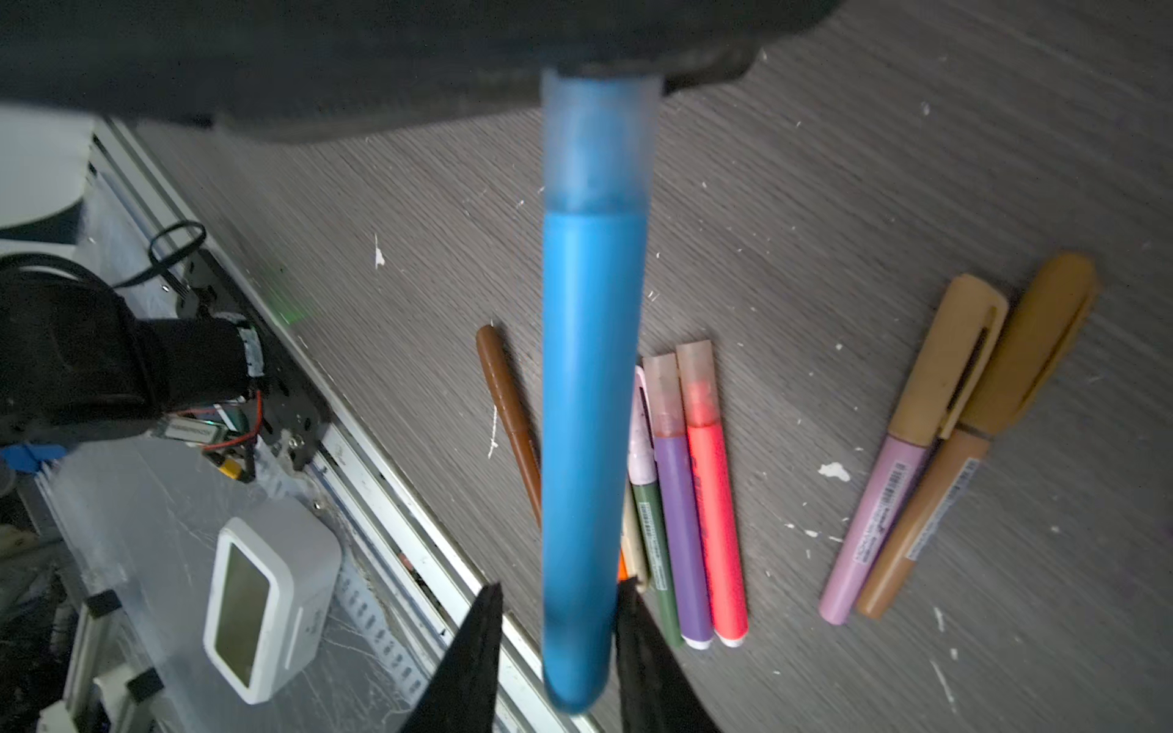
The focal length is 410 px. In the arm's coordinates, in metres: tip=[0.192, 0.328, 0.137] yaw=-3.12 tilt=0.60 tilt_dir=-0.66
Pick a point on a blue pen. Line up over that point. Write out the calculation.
Blue pen: at (605, 161)
Going straight down, the gripper lands at: (667, 463)
Gap right in the image ~ 0.022 m, after correcting for the viewing angle (in raw pixels, the point is left of the landing spot)
Gap up in the image ~ 0.079 m
Image right, in the arm's axes = (cos(yaw), sin(yaw)) = (cos(-3.12), sin(-3.12)) = (-1.000, -0.022)
Image up, in the arm's axes = (-sin(yaw), cos(yaw)) = (0.022, -1.000)
Move = gap right * image right + gap up * image up = 0.022 * (-1.000, -0.022) + 0.079 * (0.022, -1.000) = (-0.020, -0.079) m
New position = tip + move = (0.192, 0.328) + (-0.020, -0.079) = (0.172, 0.249) m
Distance to move = sqrt((-0.020)**2 + (-0.079)**2) = 0.081 m
Lined up already (within 0.02 m)? 0.081 >= 0.02, so no
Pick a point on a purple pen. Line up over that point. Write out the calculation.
Purple pen: at (666, 405)
Going straight down, the gripper lands at: (667, 463)
Gap right in the image ~ -0.001 m
Gap up in the image ~ 0.024 m
Image right, in the arm's axes = (cos(yaw), sin(yaw)) = (cos(-3.12), sin(-3.12)) = (-1.000, -0.022)
Image up, in the arm's axes = (-sin(yaw), cos(yaw)) = (0.022, -1.000)
Move = gap right * image right + gap up * image up = -0.001 * (-1.000, -0.022) + 0.024 * (0.022, -1.000) = (0.002, -0.024) m
New position = tip + move = (0.192, 0.328) + (0.002, -0.024) = (0.194, 0.304) m
Distance to move = sqrt(0.002**2 + (-0.024)**2) = 0.024 m
Lined up already (within 0.02 m)? 0.024 >= 0.02, so no
